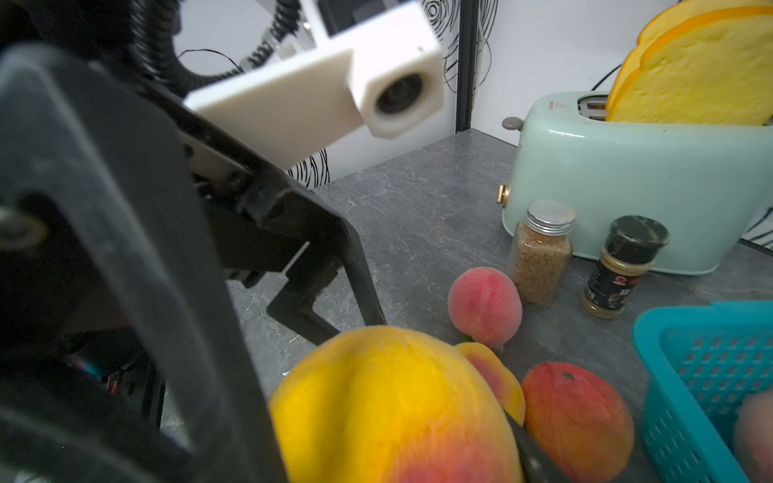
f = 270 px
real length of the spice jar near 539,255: 0.115 metres
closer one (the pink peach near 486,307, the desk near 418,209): the pink peach
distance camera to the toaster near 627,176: 0.274 metres
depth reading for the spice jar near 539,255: 0.276 metres
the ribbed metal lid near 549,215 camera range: 0.262 metres
